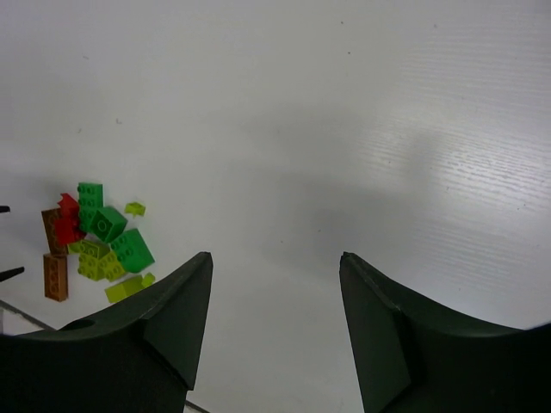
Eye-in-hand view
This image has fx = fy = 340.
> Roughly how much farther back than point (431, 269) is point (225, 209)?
2.7 inches
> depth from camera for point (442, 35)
10.5 inches
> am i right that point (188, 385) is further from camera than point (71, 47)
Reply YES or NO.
NO
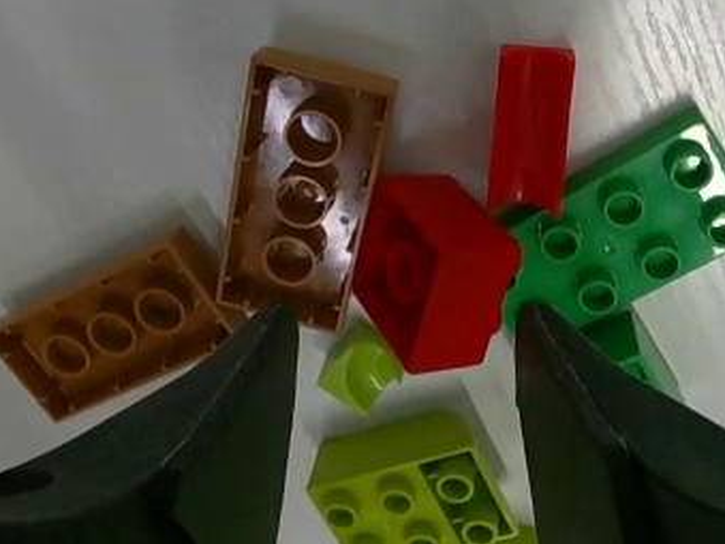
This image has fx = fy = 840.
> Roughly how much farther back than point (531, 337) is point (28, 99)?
3.1 inches
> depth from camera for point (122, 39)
7.6 inches
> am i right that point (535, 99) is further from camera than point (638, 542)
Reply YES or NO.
YES
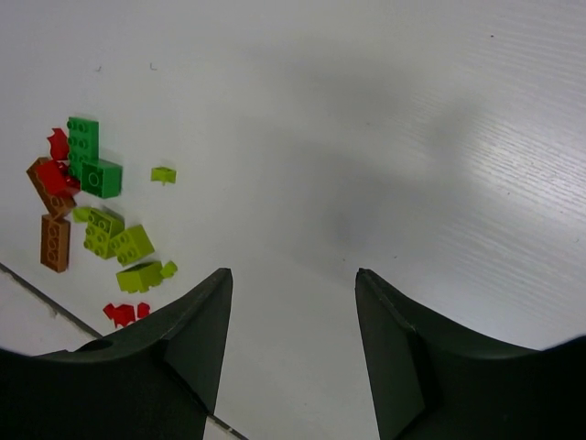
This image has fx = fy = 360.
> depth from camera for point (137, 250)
14.0 inches
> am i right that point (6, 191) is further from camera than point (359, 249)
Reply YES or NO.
YES
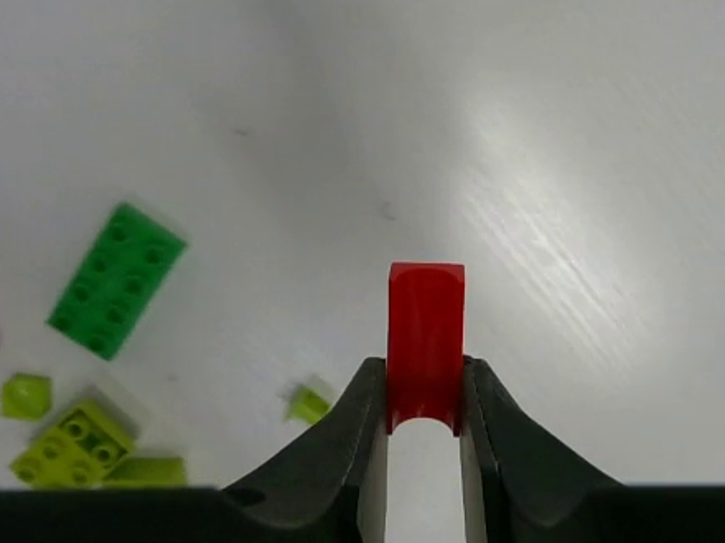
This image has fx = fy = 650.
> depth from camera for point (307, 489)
2.9 inches
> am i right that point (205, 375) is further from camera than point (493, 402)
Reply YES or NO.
YES
